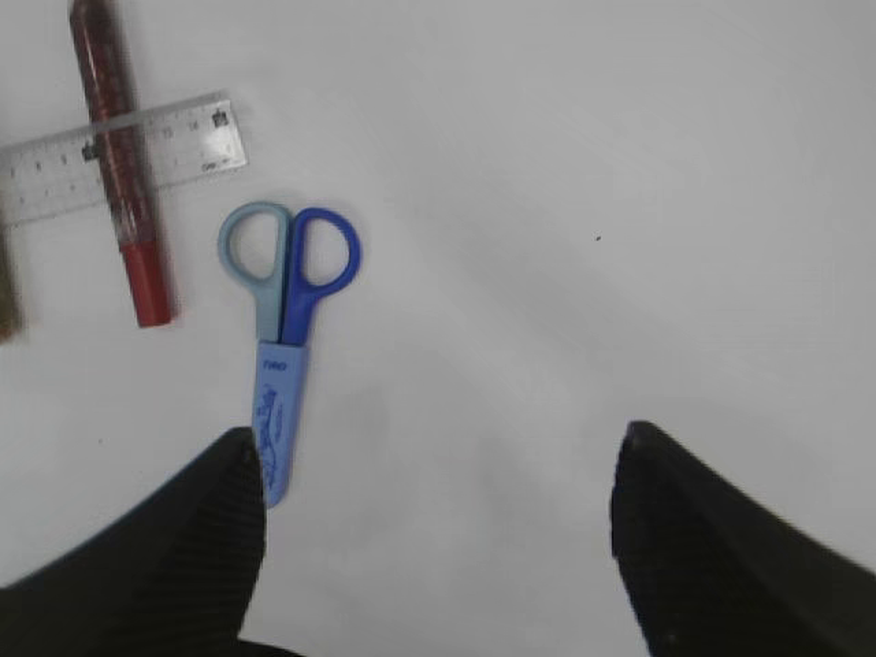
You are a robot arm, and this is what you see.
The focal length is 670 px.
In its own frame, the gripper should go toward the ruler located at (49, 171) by 5.7 in left and 0.5 in up.
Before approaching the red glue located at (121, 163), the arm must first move 4.4 in left and 0.7 in up.
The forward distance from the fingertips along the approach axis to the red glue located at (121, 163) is 5.9 in.
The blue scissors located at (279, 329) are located 6.0 in from the end effector's fingertips.
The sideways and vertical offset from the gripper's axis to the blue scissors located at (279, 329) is 2.3 in left and 1.7 in down.
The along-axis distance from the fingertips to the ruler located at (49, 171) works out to 6.3 in.
